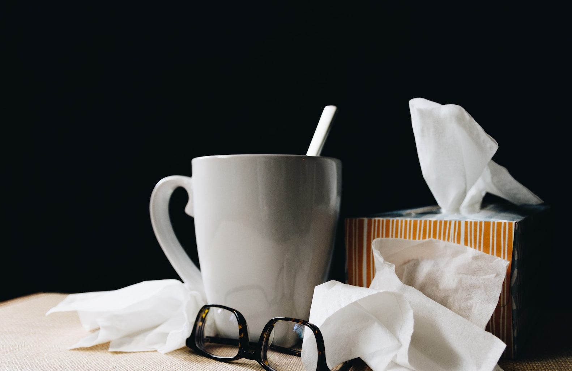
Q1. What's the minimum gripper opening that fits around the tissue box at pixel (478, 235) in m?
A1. About 0.122 meters

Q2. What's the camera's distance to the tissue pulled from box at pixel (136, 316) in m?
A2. About 0.375 meters

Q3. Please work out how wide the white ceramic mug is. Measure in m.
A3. About 0.108 meters

